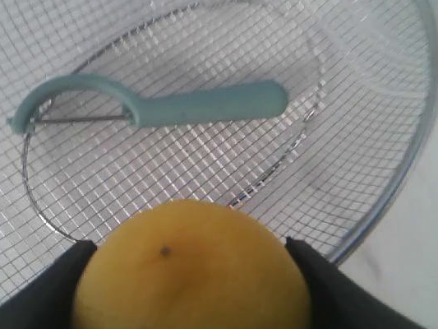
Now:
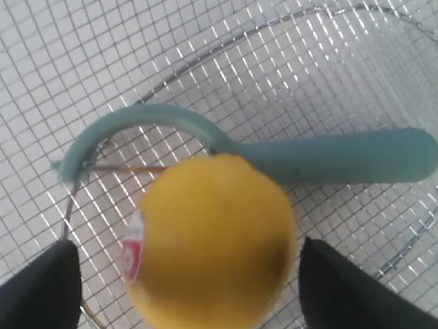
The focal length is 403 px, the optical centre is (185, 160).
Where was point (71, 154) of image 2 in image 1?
[19, 114]
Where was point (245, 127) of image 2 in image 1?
[151, 85]
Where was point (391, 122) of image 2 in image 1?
[263, 75]
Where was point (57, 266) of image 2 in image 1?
on the gripper
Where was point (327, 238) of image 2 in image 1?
[220, 162]
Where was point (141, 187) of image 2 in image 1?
[76, 135]
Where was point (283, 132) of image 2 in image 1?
[181, 87]
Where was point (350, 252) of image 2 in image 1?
[238, 171]
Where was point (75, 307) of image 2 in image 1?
on the gripper
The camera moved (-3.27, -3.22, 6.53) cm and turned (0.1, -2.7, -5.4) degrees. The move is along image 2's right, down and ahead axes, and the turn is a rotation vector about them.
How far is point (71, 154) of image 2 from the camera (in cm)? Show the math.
In image 1: (19, 114)
Lens distortion: small
Corrected for the turn = (19, 114) rotated by (-0.1, 2.7, 5.4) degrees = (46, 101)
Disparity in y = 101 - 154 = -53 px
Pixels from centre = 101 - 160 = -59 px
Depth = (focal length * move down - pixels from centre * move ahead) / disparity = (403 * (-3.22) - (-59) * 6.53) / (-53) = (-1297.66 - (-385.27)) / (-53) = -912.39 / (-53) = 17.2 cm
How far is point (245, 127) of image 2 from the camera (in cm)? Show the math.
In image 1: (151, 85)
Lens distortion: small
Corrected for the turn = (151, 85) rotated by (-0.1, 2.7, 5.4) degrees = (177, 84)
Disparity in x = 177 - 245 = -68 px
Pixels from centre = 177 - 185 = -8 px
Depth = (focal length * move right - pixels from centre * move ahead) / disparity = (403 * (-3.27) - (-8) * 6.53) / (-68) = (-1317.81 - (-52.24)) / (-68) = -1265.57 / (-68) = 18.6 cm
